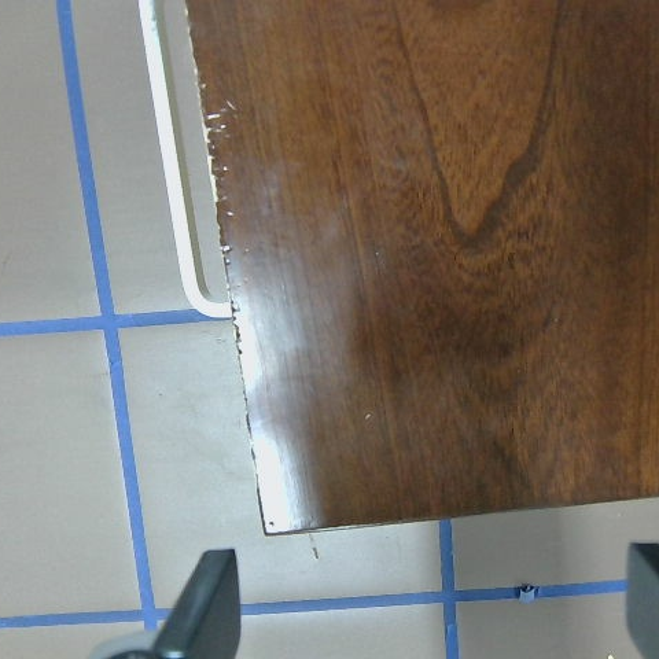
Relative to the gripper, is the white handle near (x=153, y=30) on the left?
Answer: yes
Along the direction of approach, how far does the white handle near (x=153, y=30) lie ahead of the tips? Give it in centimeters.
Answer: 15.6cm
